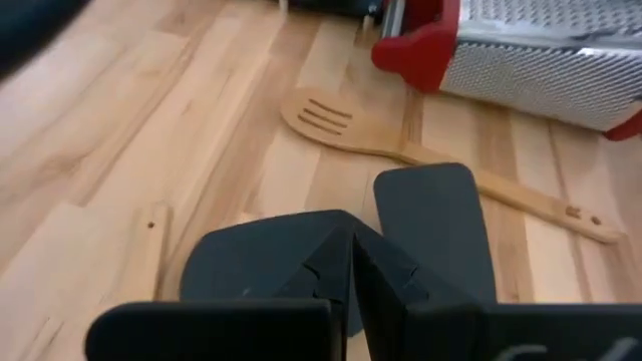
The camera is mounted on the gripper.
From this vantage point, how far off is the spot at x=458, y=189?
I'd say 22.8 cm.
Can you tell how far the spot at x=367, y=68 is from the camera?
Roughly 35.1 cm from the viewpoint.
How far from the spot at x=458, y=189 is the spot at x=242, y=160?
17.0 cm or so.
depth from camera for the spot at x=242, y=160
Depth: 27.2 cm.
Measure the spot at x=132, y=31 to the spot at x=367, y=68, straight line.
approx 26.0 cm
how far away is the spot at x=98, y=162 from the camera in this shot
It's about 25.8 cm away.
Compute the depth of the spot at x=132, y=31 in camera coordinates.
About 35.2 cm.
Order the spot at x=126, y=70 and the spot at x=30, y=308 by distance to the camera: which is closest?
Going with the spot at x=30, y=308.
